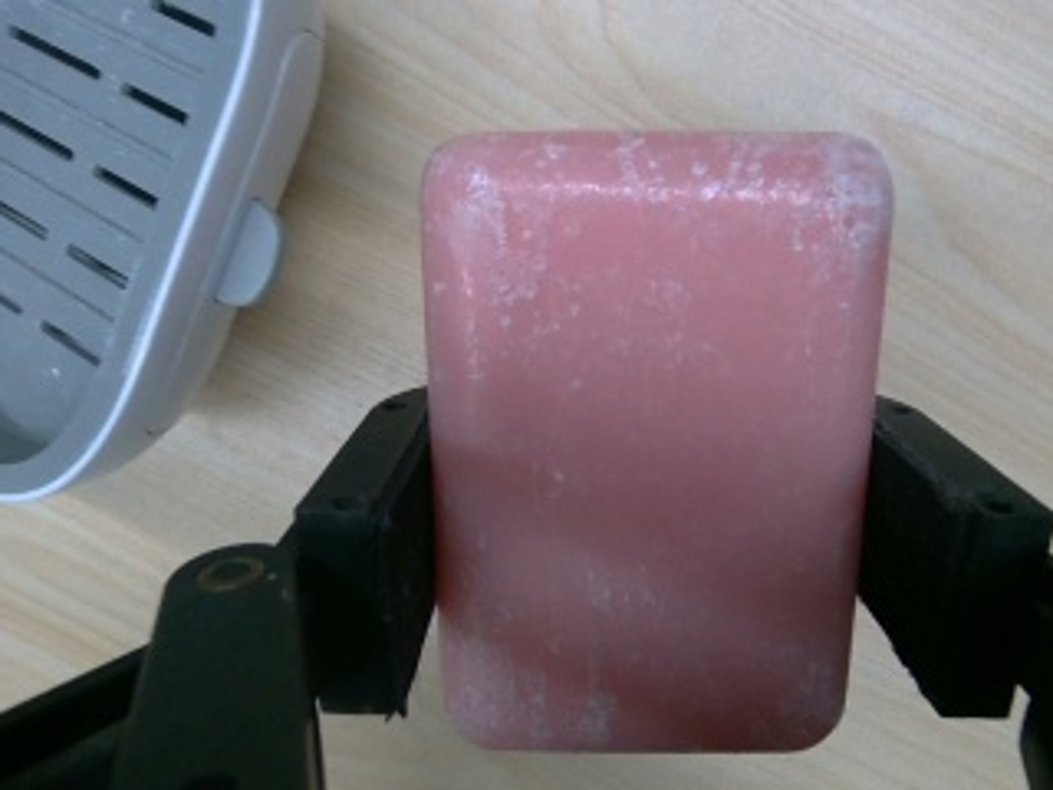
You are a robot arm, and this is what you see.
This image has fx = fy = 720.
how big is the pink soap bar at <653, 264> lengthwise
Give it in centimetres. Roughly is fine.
Best guess, 7 centimetres.
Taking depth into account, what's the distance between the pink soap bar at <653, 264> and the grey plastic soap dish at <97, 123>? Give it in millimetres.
Best guess: 123 millimetres.
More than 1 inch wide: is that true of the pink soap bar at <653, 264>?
yes
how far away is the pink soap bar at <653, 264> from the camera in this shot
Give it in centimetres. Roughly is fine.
About 7 centimetres from the camera.
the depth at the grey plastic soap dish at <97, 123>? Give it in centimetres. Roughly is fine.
The depth is 13 centimetres.
